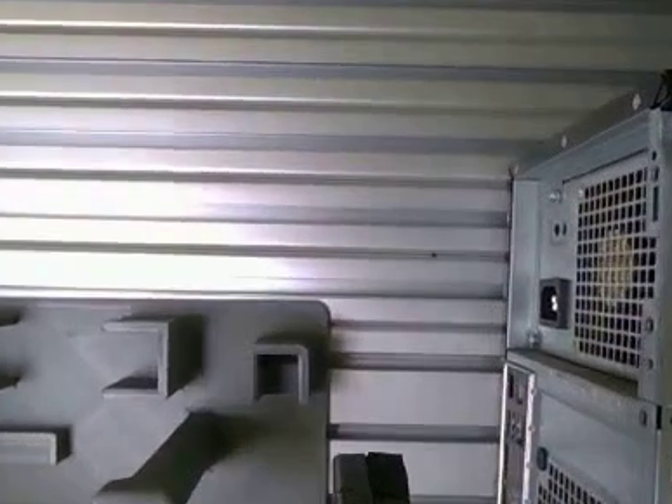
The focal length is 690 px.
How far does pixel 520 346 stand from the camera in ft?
1.20

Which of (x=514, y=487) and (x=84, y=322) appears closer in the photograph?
(x=514, y=487)

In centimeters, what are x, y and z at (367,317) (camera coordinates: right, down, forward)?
(1.7, 3.6, 37.4)

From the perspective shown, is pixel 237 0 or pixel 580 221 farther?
pixel 237 0

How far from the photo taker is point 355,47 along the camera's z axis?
14.92 inches

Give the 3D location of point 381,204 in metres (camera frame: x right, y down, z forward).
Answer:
(0.024, -0.026, 0.376)

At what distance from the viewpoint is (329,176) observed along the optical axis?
14.82 inches

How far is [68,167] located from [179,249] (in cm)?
7.6

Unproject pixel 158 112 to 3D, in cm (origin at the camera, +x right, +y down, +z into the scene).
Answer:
(-9.7, -7.6, 37.6)

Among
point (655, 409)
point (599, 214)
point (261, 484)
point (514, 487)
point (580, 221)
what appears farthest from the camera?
point (261, 484)

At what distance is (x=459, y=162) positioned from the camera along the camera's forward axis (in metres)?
0.38

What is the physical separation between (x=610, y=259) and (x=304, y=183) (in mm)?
166

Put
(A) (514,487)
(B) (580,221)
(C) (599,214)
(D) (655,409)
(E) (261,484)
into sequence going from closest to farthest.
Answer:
(D) (655,409), (C) (599,214), (B) (580,221), (A) (514,487), (E) (261,484)

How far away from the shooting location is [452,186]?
37.7 cm

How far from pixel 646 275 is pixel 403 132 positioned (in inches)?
7.10

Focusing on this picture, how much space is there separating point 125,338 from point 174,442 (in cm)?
8.6

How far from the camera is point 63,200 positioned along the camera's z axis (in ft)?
1.23

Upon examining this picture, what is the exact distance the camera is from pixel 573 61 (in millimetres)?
381

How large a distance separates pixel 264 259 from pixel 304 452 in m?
0.11

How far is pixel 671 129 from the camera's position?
0.21 m

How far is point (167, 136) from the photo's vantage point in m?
0.38

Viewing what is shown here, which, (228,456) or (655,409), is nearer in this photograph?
(655,409)

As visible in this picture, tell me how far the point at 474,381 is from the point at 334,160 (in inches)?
5.61
